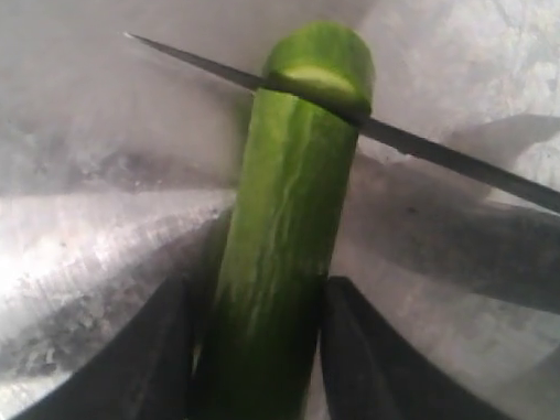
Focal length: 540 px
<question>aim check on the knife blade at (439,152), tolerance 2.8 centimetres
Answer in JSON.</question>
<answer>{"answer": false}</answer>
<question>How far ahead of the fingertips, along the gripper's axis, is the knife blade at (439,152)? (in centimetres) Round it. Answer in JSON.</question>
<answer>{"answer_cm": 3}</answer>
